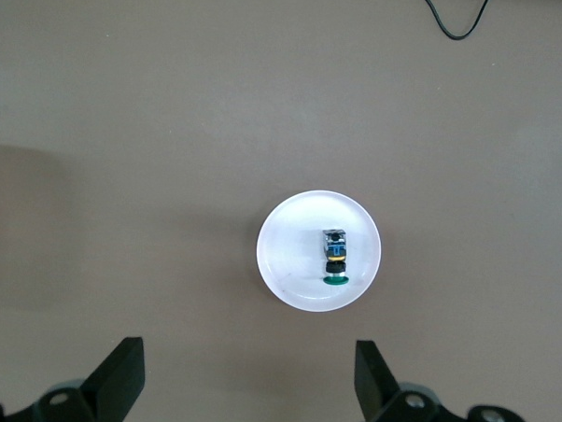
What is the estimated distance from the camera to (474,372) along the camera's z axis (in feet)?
1.893

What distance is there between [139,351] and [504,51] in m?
0.610

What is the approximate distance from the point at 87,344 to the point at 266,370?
29.2 centimetres

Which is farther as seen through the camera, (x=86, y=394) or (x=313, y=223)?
(x=313, y=223)

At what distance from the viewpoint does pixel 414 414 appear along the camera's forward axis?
0.098 meters

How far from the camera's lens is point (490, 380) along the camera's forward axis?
1.898 feet

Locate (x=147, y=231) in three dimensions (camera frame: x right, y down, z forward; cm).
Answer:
(-20.7, 3.1, 55.4)

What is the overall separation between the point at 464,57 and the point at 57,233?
66.6cm

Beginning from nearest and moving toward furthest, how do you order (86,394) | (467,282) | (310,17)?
(86,394)
(310,17)
(467,282)

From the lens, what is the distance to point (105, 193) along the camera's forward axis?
1.797 ft

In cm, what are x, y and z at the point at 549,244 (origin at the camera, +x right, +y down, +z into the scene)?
(41.3, 5.1, 55.5)

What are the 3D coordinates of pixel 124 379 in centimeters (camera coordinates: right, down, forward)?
(-5.7, 6.2, 12.9)

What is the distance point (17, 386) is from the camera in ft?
1.887

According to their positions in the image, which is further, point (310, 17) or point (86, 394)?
point (310, 17)

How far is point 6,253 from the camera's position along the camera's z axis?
0.555 metres

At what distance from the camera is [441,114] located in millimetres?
534

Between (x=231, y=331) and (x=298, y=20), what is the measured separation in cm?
48.1

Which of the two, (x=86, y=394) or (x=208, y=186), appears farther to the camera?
(x=208, y=186)

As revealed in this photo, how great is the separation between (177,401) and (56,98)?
1.678 feet

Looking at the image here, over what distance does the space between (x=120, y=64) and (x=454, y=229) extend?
55.6 cm

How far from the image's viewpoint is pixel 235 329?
1.870ft

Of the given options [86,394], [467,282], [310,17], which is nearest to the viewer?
[86,394]

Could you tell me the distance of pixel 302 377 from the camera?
579 millimetres
